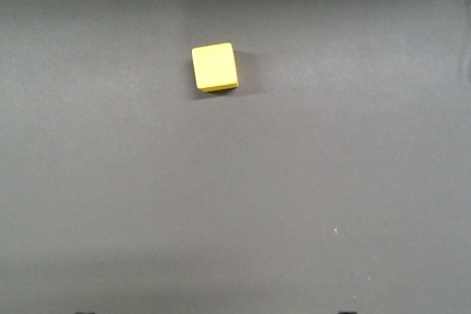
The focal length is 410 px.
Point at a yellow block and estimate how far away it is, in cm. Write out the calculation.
Location: (213, 60)
Edge pixels: (212, 46), (218, 89)
Apparent size = sqrt((218 - 212)^2 + (89 - 46)^2) = 43 px
Actual size ≈ 5.2 cm
Distance = focal length * actual size / apparent size = 410 * 5.2 / 43 = 49.6 cm
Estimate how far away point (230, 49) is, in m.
0.500
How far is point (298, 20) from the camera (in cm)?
54.0
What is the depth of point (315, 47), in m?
0.543
